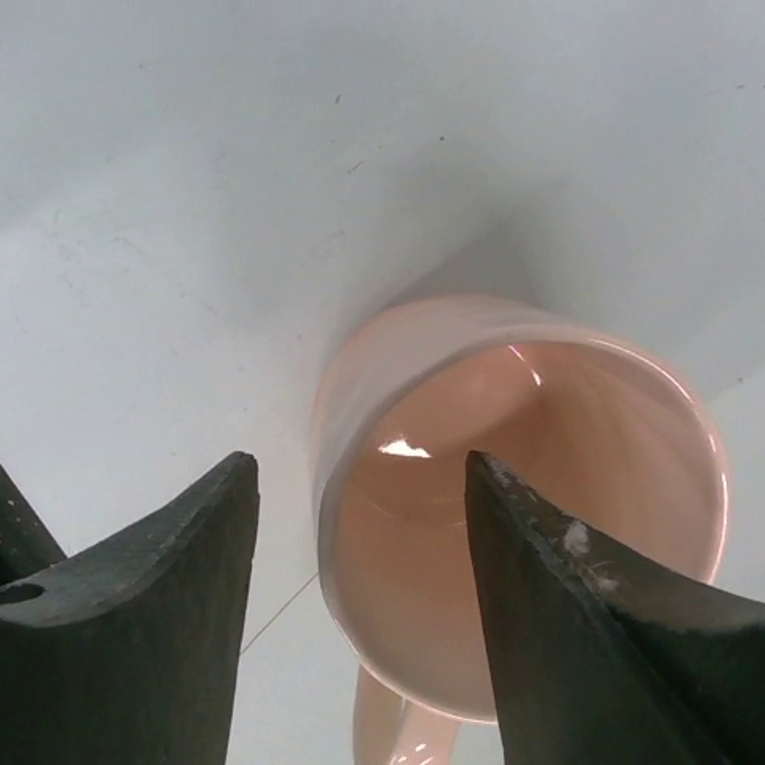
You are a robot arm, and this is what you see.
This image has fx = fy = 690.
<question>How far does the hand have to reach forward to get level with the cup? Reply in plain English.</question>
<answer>About 15mm along the axis.</answer>
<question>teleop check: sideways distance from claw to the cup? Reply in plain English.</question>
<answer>Something like 14mm to the right.</answer>
